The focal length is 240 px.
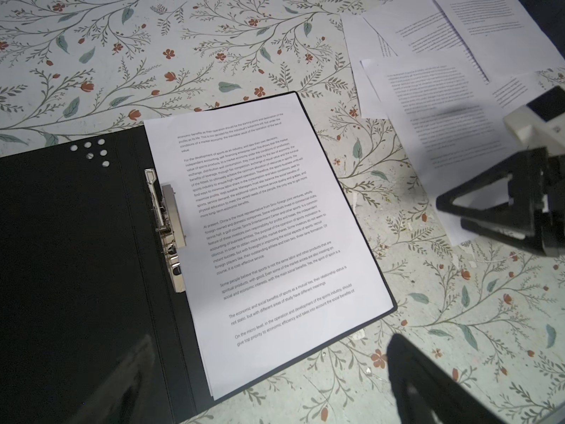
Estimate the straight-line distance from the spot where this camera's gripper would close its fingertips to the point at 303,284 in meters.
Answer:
0.181

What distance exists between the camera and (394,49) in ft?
1.385

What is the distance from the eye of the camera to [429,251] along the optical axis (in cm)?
31.4

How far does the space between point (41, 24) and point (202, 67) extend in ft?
0.755

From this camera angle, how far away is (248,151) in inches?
12.16

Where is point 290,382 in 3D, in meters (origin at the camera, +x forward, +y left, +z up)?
(0.241, -0.007, -0.161)

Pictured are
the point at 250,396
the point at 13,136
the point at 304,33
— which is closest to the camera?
the point at 250,396

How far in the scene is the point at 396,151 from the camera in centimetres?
35.5

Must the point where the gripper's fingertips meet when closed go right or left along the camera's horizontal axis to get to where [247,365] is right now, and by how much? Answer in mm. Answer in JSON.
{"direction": "left", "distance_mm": 30}

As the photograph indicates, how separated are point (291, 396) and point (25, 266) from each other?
0.294 meters

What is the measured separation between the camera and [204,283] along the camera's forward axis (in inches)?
9.82

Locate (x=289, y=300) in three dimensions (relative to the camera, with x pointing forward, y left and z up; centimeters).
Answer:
(26.2, -0.7, -9.1)

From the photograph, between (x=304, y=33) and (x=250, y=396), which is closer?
(x=250, y=396)

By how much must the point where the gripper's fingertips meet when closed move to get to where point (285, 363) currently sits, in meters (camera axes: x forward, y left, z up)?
(0.149, -0.009, -0.094)

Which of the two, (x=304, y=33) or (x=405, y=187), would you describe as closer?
(x=405, y=187)

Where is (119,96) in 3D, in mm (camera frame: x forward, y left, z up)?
(305, 217, 144)

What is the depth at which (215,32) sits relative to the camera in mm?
367

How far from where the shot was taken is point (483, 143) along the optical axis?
15.29 inches

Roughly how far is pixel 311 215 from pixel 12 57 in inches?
17.25

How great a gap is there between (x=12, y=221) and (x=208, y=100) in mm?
255

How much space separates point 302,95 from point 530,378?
429 millimetres

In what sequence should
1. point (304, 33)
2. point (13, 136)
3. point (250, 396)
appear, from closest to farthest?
point (250, 396), point (13, 136), point (304, 33)

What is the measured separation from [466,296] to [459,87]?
1.062 feet

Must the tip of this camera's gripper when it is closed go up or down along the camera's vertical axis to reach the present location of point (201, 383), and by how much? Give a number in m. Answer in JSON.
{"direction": "down", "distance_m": 0.103}

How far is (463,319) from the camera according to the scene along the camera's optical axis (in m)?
0.295

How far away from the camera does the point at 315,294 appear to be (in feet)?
0.885

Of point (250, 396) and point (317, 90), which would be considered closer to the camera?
point (250, 396)
